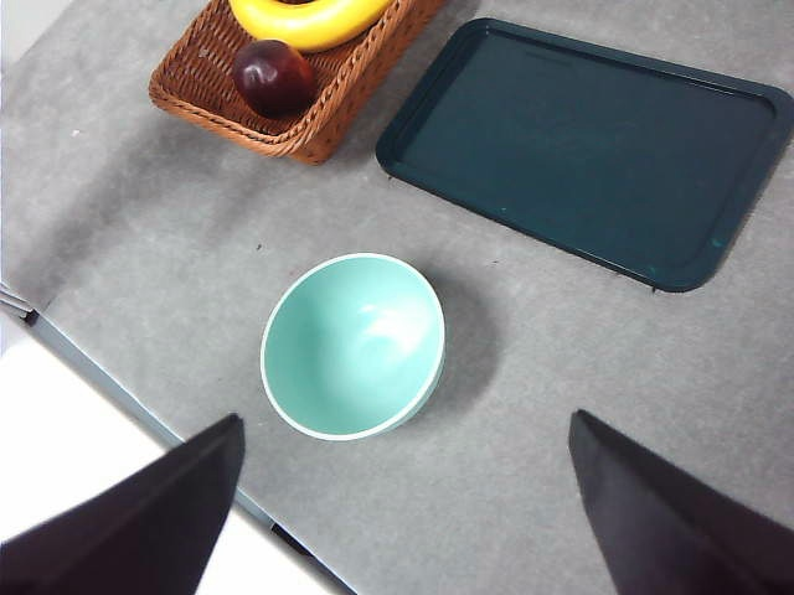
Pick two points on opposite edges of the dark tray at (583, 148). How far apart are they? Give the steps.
Real size ~ 27.0 cm
Opposite edges: (428, 68), (753, 204)
Apparent size = sqrt((753 - 428)**2 + (204 - 68)**2) = 352 px
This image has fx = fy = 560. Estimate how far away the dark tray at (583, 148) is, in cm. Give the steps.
Depth = focal length * real size / apparent size = 560 * 27.0 / 352 = 43.0 cm
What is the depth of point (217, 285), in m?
0.458
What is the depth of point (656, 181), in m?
0.378
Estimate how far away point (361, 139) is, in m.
0.475
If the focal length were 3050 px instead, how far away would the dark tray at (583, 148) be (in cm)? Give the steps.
Depth = focal length * real size / apparent size = 3050 * 27.0 / 352 = 233.9 cm
